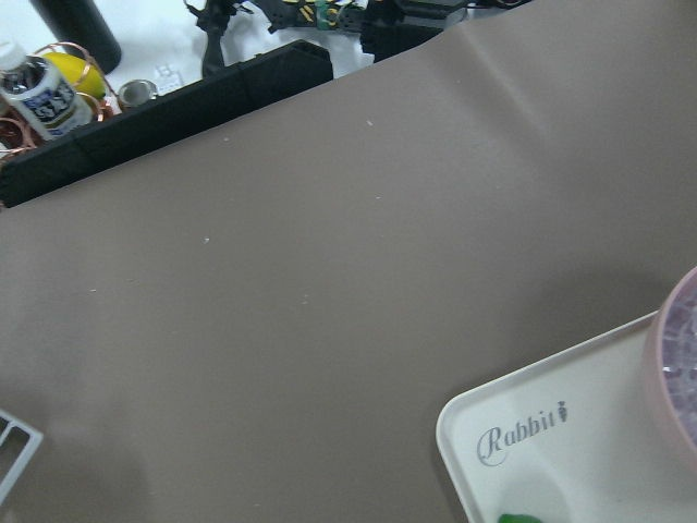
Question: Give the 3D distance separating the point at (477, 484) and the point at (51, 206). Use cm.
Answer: 50.5 cm

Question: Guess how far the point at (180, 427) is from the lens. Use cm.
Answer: 44.6 cm

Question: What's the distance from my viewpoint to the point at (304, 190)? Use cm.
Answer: 53.4 cm

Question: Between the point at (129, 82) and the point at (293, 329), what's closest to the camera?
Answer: the point at (293, 329)

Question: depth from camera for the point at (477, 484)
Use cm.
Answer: 41.4 cm

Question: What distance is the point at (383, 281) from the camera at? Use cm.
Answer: 49.0 cm

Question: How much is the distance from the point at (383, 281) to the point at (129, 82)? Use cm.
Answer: 50.2 cm

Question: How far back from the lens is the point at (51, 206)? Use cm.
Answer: 54.3 cm

